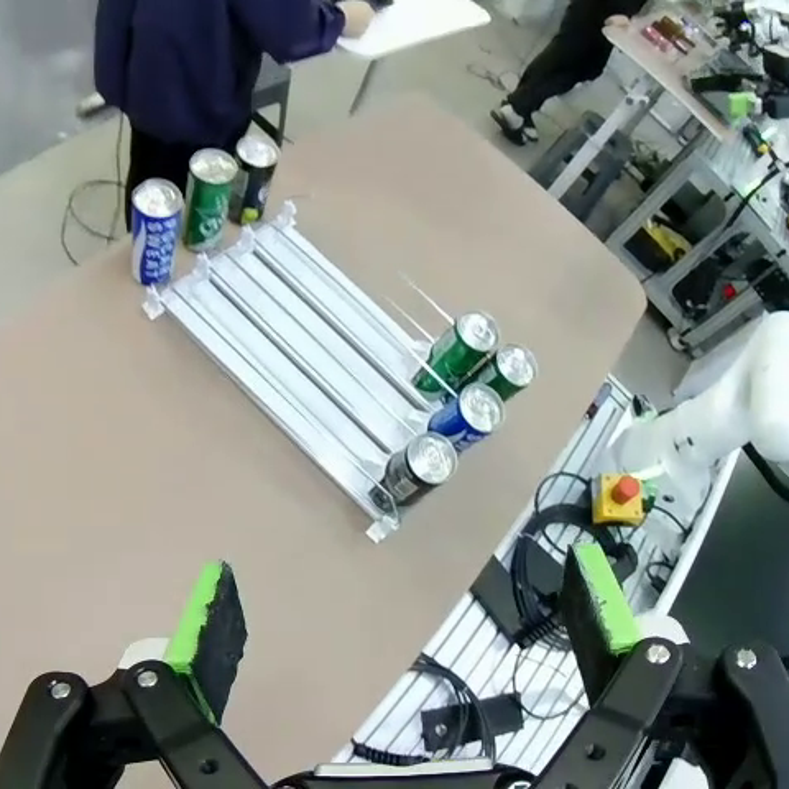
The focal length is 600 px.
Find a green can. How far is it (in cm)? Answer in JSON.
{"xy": [508, 370], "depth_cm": 60.7}
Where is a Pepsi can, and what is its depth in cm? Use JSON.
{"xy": [472, 418], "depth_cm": 57.0}
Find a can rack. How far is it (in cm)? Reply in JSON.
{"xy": [308, 344], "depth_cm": 70.4}
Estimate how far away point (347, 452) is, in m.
0.663
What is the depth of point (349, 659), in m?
0.577
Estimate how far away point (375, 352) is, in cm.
72.9
